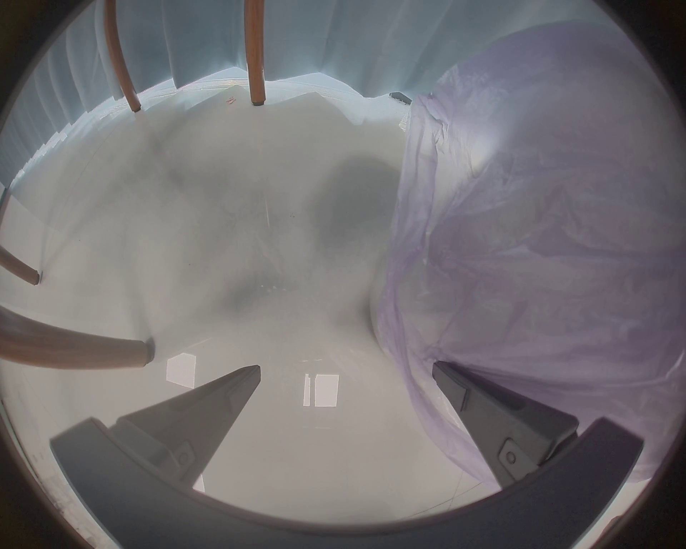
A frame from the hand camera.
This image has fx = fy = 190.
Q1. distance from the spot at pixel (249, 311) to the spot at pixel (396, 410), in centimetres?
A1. approx. 19.3 cm

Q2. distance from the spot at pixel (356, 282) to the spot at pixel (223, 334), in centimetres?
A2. approx. 14.8 cm

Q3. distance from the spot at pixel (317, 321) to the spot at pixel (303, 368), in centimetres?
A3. approx. 4.9 cm

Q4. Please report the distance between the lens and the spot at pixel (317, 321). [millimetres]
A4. approx. 184 mm

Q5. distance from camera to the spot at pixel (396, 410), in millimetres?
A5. approx. 177 mm

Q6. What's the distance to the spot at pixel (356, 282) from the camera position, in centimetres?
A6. approx. 20.4 cm

